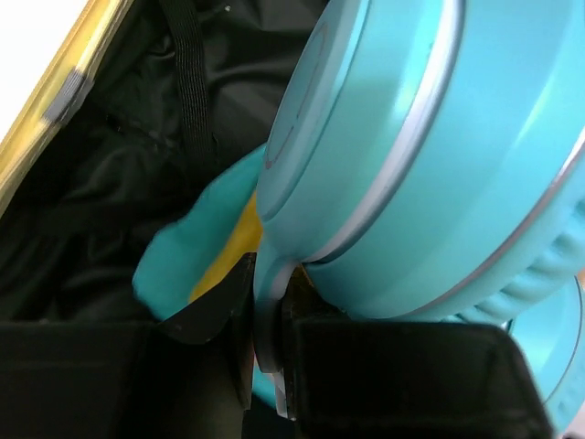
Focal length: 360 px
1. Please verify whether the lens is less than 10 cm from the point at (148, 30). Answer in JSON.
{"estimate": false}
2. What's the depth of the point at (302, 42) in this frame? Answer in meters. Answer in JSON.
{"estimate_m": 0.294}
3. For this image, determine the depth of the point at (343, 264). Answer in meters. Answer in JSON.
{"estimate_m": 0.079}
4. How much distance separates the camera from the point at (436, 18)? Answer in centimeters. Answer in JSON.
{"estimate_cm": 5.9}
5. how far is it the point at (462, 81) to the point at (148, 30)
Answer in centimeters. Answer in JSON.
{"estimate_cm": 25.0}
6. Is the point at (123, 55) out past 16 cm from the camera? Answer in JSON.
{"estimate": true}
